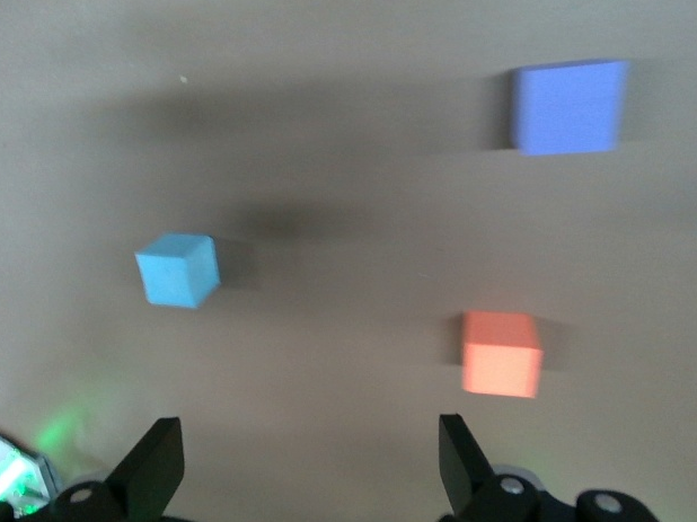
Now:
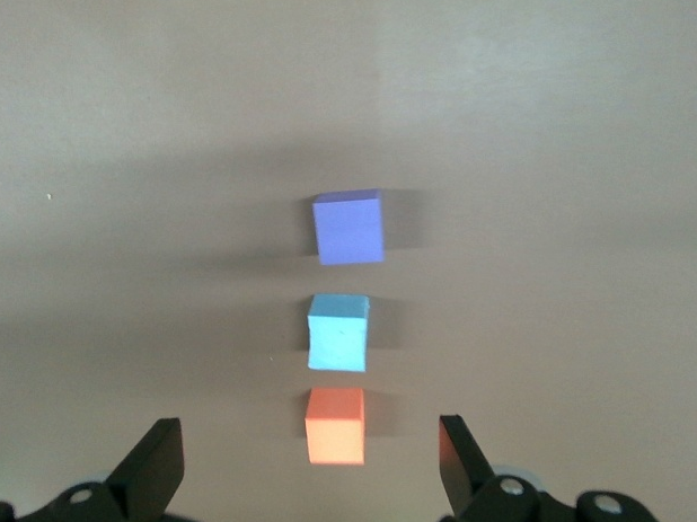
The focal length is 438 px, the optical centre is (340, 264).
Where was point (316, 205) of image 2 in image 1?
[528, 74]
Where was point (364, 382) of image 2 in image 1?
[538, 308]
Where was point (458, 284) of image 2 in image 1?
[688, 190]
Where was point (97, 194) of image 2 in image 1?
[240, 75]
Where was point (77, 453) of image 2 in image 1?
[206, 363]
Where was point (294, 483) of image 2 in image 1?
[432, 412]
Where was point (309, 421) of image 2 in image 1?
[474, 346]
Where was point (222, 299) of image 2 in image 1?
[376, 203]
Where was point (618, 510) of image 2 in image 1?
on the gripper
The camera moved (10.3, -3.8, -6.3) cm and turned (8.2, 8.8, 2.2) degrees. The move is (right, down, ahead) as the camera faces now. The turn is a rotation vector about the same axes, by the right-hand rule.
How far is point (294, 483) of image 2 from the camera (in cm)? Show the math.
In image 1: (432, 412)
Lens distortion: small
Corrected for the turn = (432, 412) rotated by (-8.2, -8.8, -2.2) degrees = (374, 479)
Shift in x = 374 - 294 = 80 px
Pixels from centre = 374 - 340 = 34 px
Depth = (focal length * move right - pixels from centre * move ahead) / shift = (438 * 10.3 - 34 * (-6.3)) / 80 = (4511.4 - (-214.2)) / 80 = 4725.6 / 80 = 59.1 cm
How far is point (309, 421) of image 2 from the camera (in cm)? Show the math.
In image 1: (474, 346)
Lens distortion: small
Corrected for the turn = (474, 346) rotated by (-8.2, -8.8, -2.2) degrees = (411, 405)
Shift in x = 411 - 309 = 102 px
Pixels from centre = 411 - 340 = 71 px
Depth = (focal length * move right - pixels from centre * move ahead) / shift = (438 * 10.3 - 71 * (-6.3)) / 102 = (4511.4 - (-447.3)) / 102 = 4958.7 / 102 = 48.6 cm
